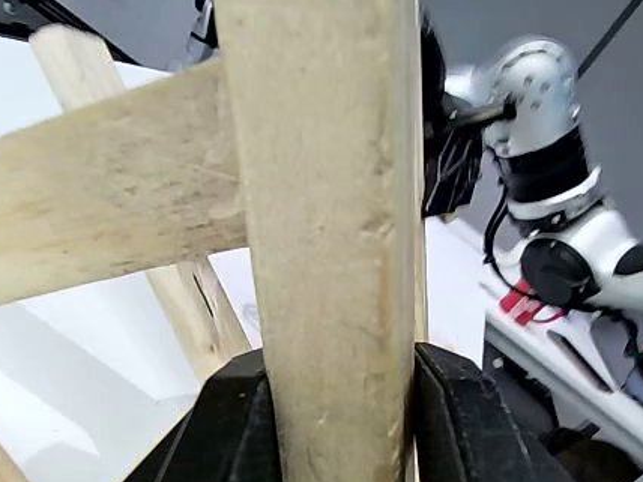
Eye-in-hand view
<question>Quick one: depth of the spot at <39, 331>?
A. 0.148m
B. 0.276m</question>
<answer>B</answer>
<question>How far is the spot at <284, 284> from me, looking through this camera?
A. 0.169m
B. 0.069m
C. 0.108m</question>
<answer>B</answer>
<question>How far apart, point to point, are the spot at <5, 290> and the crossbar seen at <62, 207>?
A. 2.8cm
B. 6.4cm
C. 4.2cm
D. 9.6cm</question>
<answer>A</answer>
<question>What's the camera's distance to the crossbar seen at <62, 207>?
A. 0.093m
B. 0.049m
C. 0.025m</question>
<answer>A</answer>
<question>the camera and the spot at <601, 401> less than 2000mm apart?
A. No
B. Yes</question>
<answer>B</answer>
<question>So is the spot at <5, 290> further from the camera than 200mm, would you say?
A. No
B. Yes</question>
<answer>A</answer>
